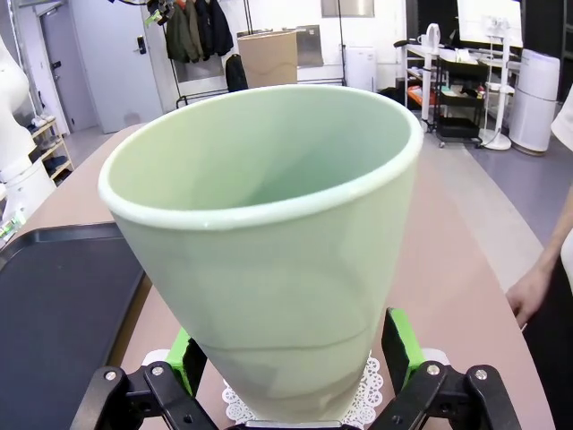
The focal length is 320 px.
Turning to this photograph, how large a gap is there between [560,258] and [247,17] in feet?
12.480

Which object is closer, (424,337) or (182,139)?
(182,139)

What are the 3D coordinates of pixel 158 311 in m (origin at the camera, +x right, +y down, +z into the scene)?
(-0.102, 0.069, 0.238)

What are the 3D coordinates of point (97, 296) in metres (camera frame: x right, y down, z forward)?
(-0.172, 0.065, 0.253)

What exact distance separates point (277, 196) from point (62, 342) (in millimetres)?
232

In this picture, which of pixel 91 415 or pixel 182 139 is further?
pixel 182 139

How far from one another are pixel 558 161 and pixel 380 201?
10.055 ft

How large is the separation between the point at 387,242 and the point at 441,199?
11.46 inches

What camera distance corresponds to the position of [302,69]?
11.793 ft

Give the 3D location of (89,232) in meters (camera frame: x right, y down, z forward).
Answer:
(-0.227, 0.009, 0.325)

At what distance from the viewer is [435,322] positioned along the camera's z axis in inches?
7.95

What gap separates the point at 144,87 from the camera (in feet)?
10.922

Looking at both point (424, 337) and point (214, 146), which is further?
point (424, 337)

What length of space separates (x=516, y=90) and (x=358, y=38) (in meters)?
1.985

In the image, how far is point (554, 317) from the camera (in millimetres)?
295

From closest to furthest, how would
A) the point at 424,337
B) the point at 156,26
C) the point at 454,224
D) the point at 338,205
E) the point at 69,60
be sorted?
the point at 338,205 < the point at 424,337 < the point at 454,224 < the point at 156,26 < the point at 69,60

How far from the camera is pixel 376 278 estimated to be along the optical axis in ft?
0.227

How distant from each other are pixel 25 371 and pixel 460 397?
301mm

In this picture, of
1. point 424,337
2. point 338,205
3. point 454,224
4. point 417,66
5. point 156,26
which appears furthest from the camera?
point 156,26

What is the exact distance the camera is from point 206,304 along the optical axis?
6.5 cm

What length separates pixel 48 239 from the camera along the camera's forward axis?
0.333 m

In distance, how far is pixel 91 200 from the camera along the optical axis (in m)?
0.407

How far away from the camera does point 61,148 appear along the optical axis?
2851 millimetres
